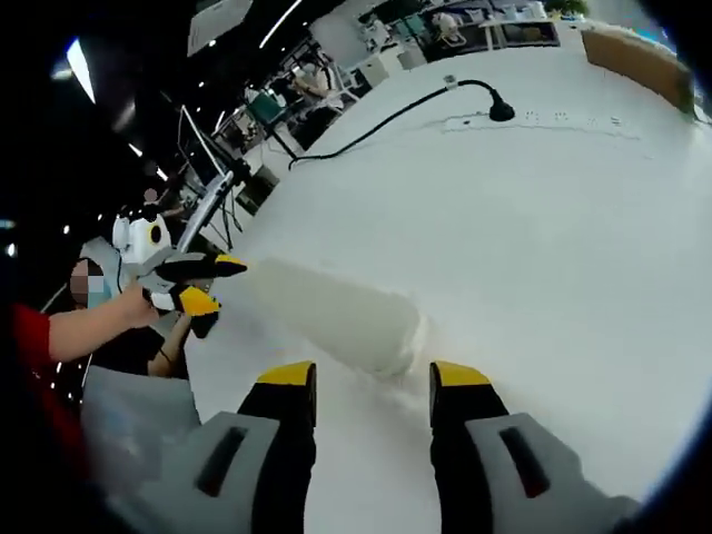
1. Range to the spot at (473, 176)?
21.7cm
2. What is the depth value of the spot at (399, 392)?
14.8cm
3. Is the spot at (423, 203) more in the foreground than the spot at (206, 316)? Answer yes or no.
yes
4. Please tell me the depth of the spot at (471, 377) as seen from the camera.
8.2cm
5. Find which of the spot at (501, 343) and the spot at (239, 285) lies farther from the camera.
the spot at (239, 285)
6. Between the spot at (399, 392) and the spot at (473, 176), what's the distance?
21.2cm
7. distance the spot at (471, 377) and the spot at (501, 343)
6.3cm
